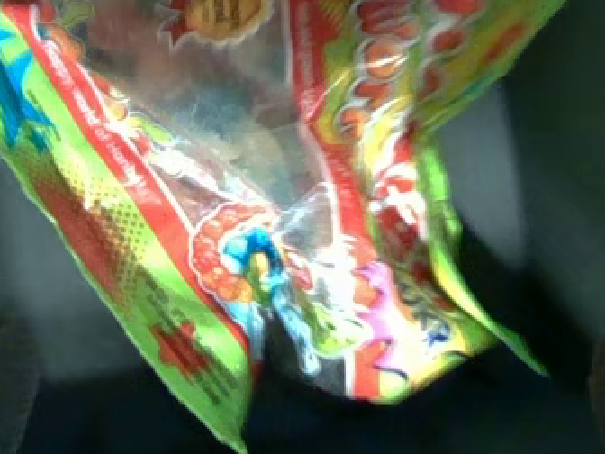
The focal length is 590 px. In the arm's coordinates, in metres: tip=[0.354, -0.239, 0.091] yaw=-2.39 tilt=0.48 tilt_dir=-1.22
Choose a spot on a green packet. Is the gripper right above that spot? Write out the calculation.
Green packet: at (267, 177)
Where the gripper would land: (256, 259)
Gap right in the picture ≈ 0.003 m
Gap up in the picture ≈ 0.023 m
Picture right, in the arm's axes = (cos(yaw), sin(yaw)) = (cos(-2.39), sin(-2.39)) = (-0.731, -0.683)
Picture up, in the arm's axes = (-sin(yaw), cos(yaw)) = (0.683, -0.731)
Move = gap right × picture right + gap up × picture up = 0.003 × (-0.731, -0.683) + 0.023 × (0.683, -0.731) = (0.014, -0.019) m
New position = tip + move = (0.354, -0.239) + (0.014, -0.019) = (0.368, -0.258) m
Distance to move = √(0.014² + (-0.019)²) = 0.024 m
Lined up (within 0.02 m)? 0.024 ≥ 0.02, so no
